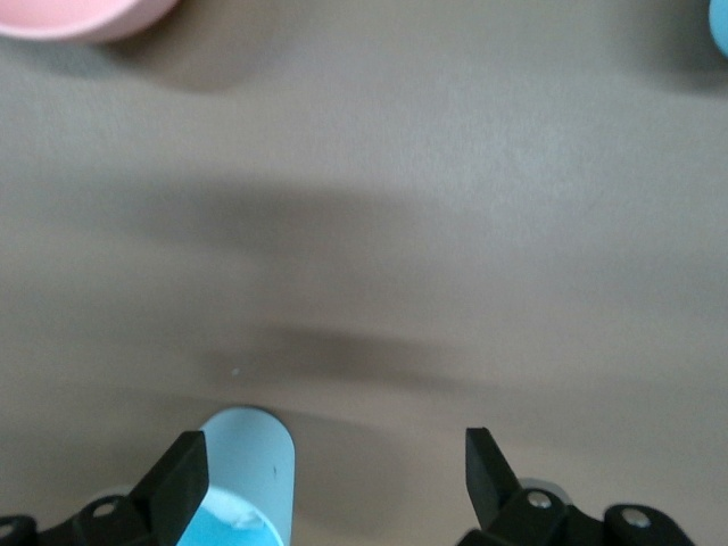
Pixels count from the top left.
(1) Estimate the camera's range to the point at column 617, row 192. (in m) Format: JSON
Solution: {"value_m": 0.215}
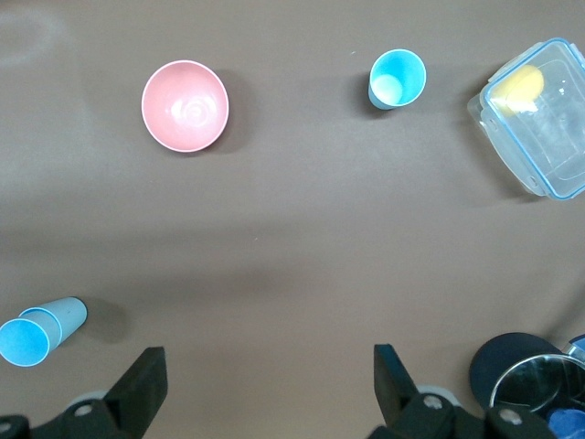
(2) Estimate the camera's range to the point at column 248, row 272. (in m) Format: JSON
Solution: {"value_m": 0.609}
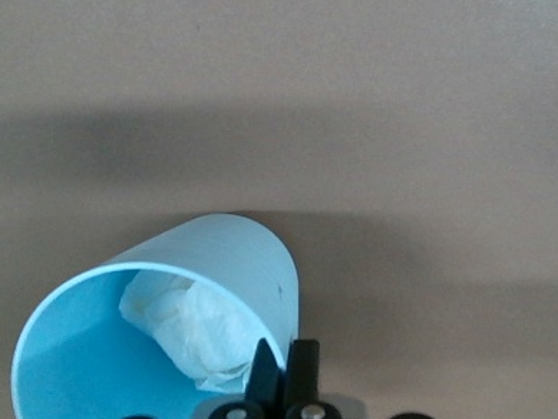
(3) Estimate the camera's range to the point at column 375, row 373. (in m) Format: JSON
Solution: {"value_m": 0.227}
